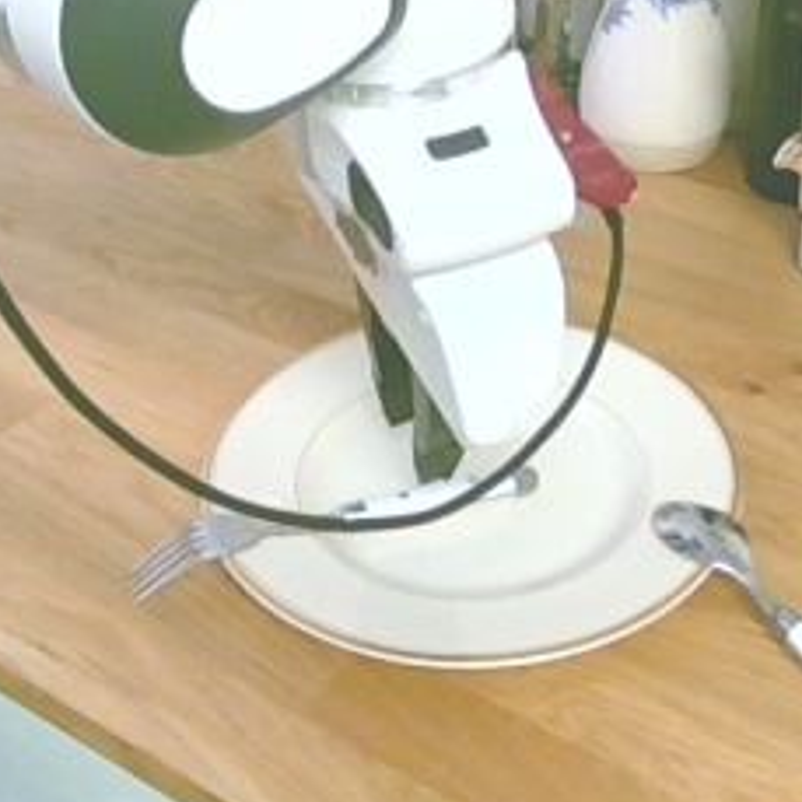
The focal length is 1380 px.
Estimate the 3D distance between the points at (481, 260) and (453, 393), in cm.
4.9
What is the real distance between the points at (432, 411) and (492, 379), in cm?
10.4
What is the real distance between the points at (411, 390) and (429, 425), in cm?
1.8
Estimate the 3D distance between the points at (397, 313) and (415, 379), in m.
0.04
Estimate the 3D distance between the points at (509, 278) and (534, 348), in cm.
2.8
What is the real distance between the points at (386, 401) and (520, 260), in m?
0.18
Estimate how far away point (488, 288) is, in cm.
46.0
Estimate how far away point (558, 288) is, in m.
0.47
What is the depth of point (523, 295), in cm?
46.4
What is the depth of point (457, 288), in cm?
45.7
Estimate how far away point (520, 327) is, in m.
0.47
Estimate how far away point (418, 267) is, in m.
0.45
